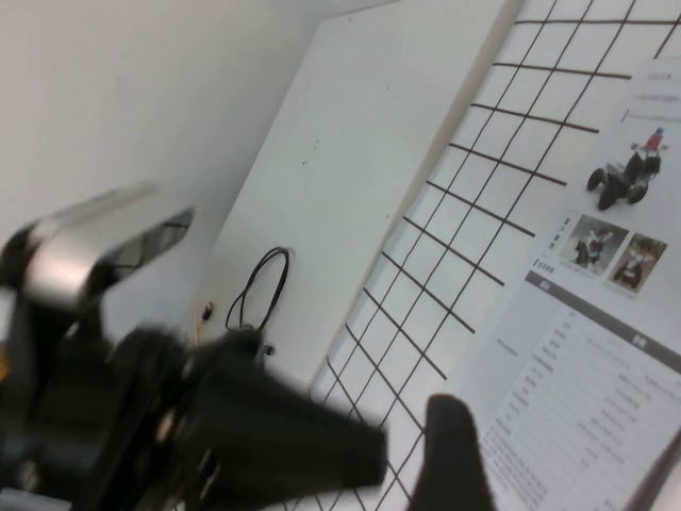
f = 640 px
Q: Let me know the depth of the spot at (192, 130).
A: 112.6 centimeters
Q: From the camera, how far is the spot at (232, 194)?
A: 120.2 centimeters
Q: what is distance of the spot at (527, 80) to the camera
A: 52.4 centimeters
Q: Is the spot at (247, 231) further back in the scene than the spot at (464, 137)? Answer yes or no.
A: yes
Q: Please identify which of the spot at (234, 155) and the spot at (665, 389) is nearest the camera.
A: the spot at (665, 389)
